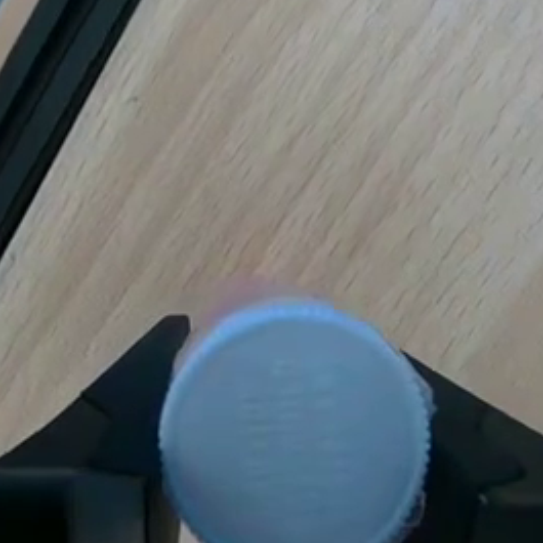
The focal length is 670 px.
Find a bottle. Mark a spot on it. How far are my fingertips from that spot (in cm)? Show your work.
Where the fingertips would meet: at (270, 354), depth: about 11.0 cm
Bottle: at (294, 441), depth: about 6.3 cm
Forward = object depth - fingertip depth = 6.3 - 11.0 = -4.7 cm
Right of the fingertips: about -0.2 cm
Down from the fingertips: about 0.0 cm
Straight-line distance = sqrt(forward^2 + right^2 + down^2) = sqrt((-4.7)^2 + (-0.2)^2 + 0.0^2) = 4.7 cm
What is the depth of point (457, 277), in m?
0.132
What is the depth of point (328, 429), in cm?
6.4
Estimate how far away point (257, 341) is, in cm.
6.5
